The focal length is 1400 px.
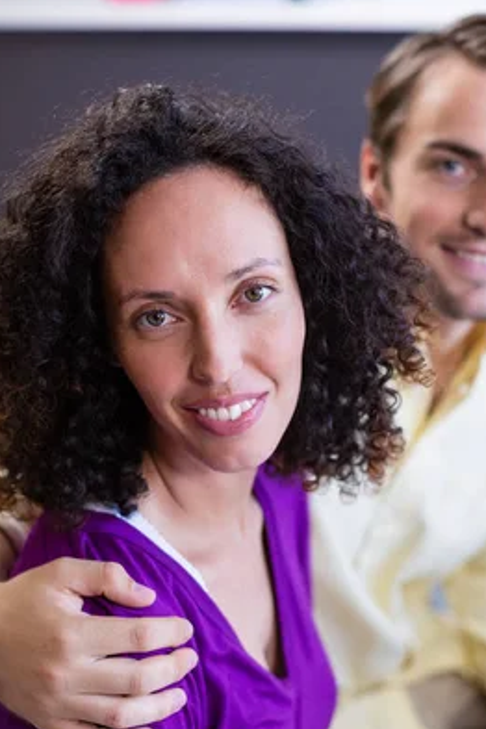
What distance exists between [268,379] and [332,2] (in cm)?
162

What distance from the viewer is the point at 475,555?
139cm

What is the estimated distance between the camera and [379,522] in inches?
51.5

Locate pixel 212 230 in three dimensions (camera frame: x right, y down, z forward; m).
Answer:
(-0.02, -0.08, 0.82)

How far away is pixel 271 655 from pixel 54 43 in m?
1.72

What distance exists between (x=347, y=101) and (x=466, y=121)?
1043 millimetres

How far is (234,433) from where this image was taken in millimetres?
858

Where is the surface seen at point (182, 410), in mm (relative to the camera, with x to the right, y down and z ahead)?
(-37, 28, 860)

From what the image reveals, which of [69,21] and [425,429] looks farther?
[69,21]

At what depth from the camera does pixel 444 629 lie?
144cm

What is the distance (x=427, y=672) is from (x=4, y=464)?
25.3 inches

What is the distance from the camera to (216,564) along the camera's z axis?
96 cm

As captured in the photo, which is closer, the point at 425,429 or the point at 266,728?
the point at 266,728

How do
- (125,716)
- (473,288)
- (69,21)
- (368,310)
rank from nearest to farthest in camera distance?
(125,716) < (368,310) < (473,288) < (69,21)

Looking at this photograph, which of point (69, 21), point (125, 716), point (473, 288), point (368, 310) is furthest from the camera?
point (69, 21)

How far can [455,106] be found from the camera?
128 centimetres

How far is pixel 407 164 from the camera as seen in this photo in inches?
52.6

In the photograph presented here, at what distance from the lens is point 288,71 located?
2.35m

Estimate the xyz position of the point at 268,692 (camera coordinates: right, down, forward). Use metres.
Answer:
(0.02, 0.22, 0.92)

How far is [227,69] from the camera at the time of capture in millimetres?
2400

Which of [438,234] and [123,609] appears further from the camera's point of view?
[438,234]

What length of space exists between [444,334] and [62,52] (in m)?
1.36

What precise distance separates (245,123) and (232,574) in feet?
1.02
